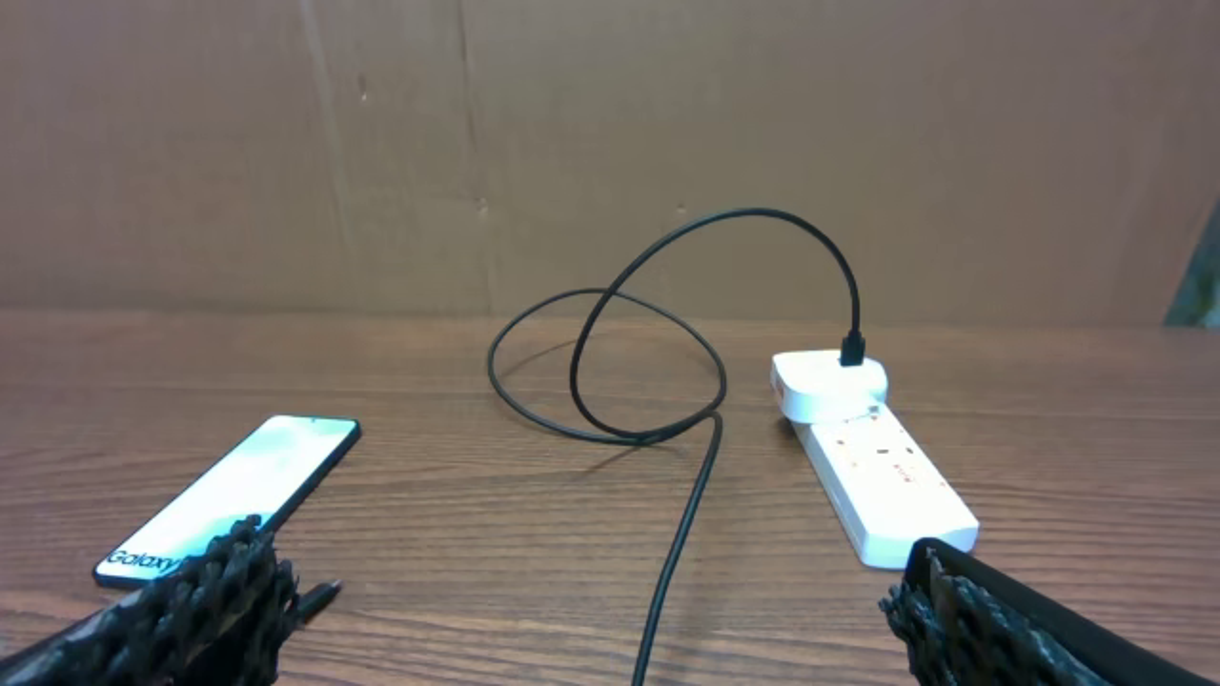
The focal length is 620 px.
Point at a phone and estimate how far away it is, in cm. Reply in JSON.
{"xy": [260, 479], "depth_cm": 39.4}
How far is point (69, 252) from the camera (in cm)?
66.8
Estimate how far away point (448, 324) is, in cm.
63.0
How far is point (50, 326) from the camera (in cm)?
65.4
